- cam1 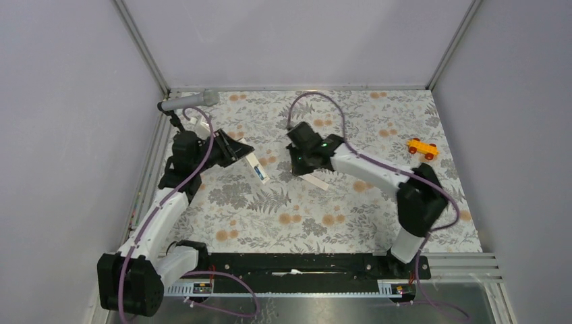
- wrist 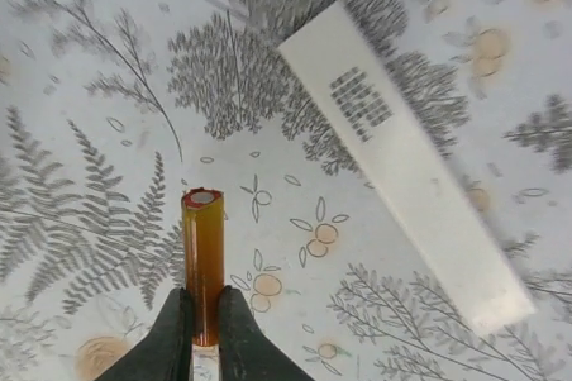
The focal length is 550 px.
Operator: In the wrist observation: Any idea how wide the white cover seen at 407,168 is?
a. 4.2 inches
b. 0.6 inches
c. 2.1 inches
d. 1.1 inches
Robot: d.
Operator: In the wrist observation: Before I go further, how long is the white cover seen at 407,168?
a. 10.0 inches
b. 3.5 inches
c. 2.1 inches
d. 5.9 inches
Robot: d.
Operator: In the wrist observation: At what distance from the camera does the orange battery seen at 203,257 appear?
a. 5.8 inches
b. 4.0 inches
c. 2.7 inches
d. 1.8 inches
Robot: a.
